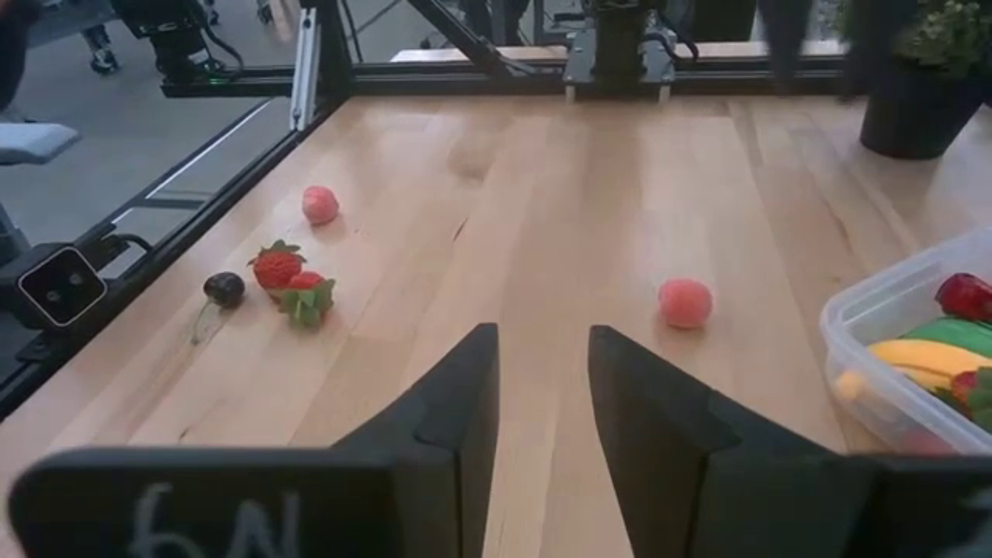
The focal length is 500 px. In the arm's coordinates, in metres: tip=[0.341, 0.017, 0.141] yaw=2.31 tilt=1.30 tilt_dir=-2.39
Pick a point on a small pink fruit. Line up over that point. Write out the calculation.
Small pink fruit: pixel (321, 206)
Spot straight below the gripper: below the image
Offset right in the image: about -0.167 m
Offset up in the image: about 0.308 m
Image right, in the arm's axes = (cos(yaw), sin(yaw)) = (cos(2.31), sin(2.31)) = (-0.674, 0.739)
Image up, in the arm's axes = (-sin(yaw), cos(yaw)) = (-0.739, -0.674)
Move = offset right * image right + offset up * image up = -0.167 * (-0.674, 0.739) + 0.308 * (-0.739, -0.674) = (-0.115, -0.331) m
Target = tip + move = (0.341, 0.017) + (-0.115, -0.331) = (0.226, -0.314) m
Distance to move = sqrt((-0.115)^2 + (-0.331)^2) = 0.350 m
Lined up before the move (within 0.02 m)? 0.350 >= 0.02, so no
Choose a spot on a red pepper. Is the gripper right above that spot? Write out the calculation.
Red pepper: pixel (966, 292)
Spot straight below the gripper: below the image
Offset right in the image: about 0.234 m
Offset up in the image: about 0.129 m
Image right, in the arm's axes = (cos(yaw), sin(yaw)) = (cos(2.31), sin(2.31)) = (-0.674, 0.739)
Image up, in the arm's axes = (-sin(yaw), cos(yaw)) = (-0.739, -0.674)
Move = offset right * image right + offset up * image up = 0.234 * (-0.674, 0.739) + 0.129 * (-0.739, -0.674) = (-0.253, 0.086) m
Target = tip + move = (0.341, 0.017) + (-0.253, 0.086) = (0.088, 0.103) m
Distance to move = sqrt((-0.253)^2 + 0.086^2) = 0.267 m
Lined up (within 0.02 m)? 0.267 >= 0.02, so no
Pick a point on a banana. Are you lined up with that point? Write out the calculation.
Banana: pixel (932, 357)
Spot straight below the gripper: below the image
Offset right in the image: about 0.195 m
Offset up in the image: about 0.093 m
Image right, in the arm's axes = (cos(yaw), sin(yaw)) = (cos(2.31), sin(2.31)) = (-0.674, 0.739)
Image up, in the arm's axes = (-sin(yaw), cos(yaw)) = (-0.739, -0.674)
Move = offset right * image right + offset up * image up = 0.195 * (-0.674, 0.739) + 0.093 * (-0.739, -0.674) = (-0.200, 0.081) m
Target = tip + move = (0.341, 0.017) + (-0.200, 0.081) = (0.141, 0.098) m
Distance to move = sqrt((-0.200)^2 + 0.081^2) = 0.216 m
Lined up (within 0.02 m)? 0.216 >= 0.02, so no
